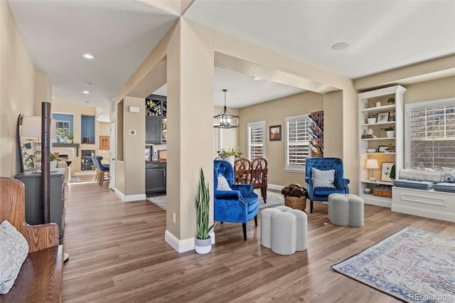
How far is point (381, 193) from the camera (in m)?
4.895
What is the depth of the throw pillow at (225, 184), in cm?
336.3
